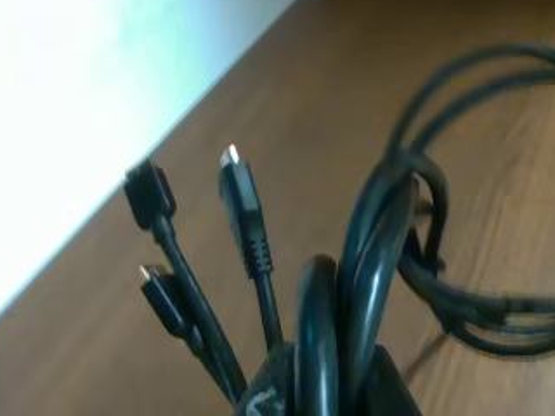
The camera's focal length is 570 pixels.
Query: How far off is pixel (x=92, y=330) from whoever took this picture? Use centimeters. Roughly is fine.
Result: 53
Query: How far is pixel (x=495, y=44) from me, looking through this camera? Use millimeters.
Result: 697
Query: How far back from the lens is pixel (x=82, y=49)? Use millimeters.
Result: 596
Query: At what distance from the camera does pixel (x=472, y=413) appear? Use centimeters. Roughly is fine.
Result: 38
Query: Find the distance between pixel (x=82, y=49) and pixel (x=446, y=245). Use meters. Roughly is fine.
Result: 0.42
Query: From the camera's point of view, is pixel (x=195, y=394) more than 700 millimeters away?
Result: no
